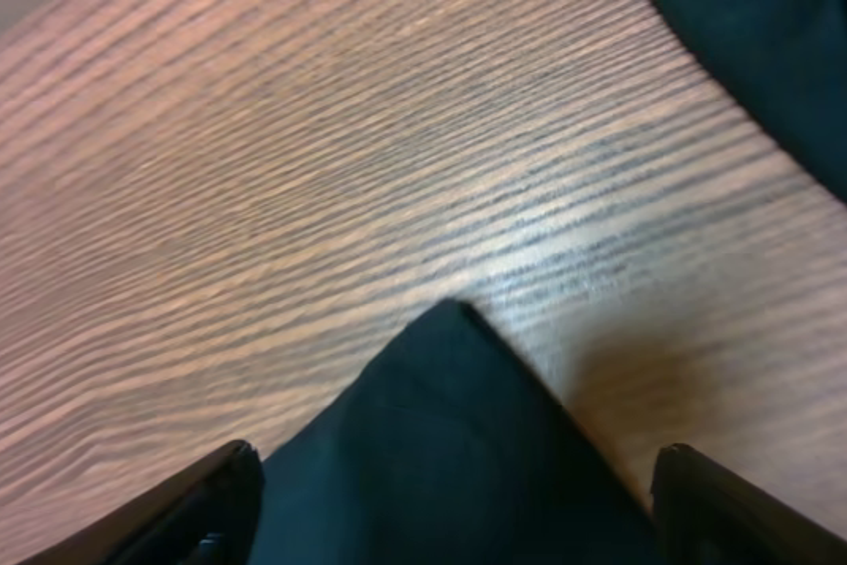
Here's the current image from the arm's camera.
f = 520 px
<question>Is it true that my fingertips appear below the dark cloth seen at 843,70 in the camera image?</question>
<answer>Yes.</answer>
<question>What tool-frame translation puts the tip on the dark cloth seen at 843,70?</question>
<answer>Right: 0.09 meters, up: 0.07 meters and forward: 0.05 meters.</answer>
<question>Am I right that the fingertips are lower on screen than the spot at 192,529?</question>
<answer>No.</answer>
